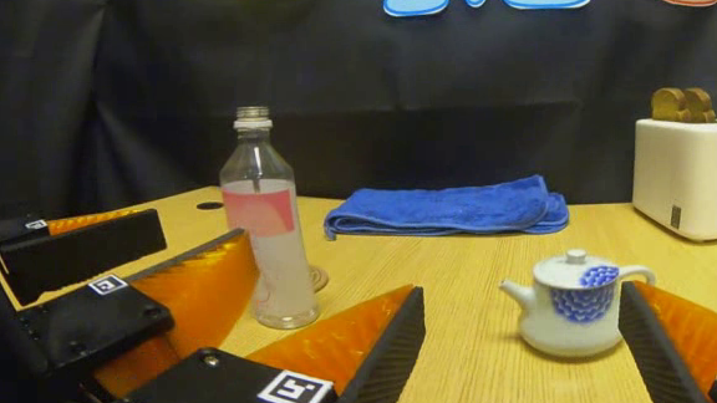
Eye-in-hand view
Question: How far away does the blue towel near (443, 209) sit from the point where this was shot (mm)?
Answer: About 558 millimeters.

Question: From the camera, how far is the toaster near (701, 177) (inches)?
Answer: Maybe 12.6 inches.

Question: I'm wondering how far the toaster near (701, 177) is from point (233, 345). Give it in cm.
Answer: Somewhere around 51.1 centimeters.

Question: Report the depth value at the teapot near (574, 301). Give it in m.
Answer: The teapot near (574, 301) sits about 0.224 meters away.

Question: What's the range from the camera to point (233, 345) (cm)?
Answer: 31.1 centimeters or so.

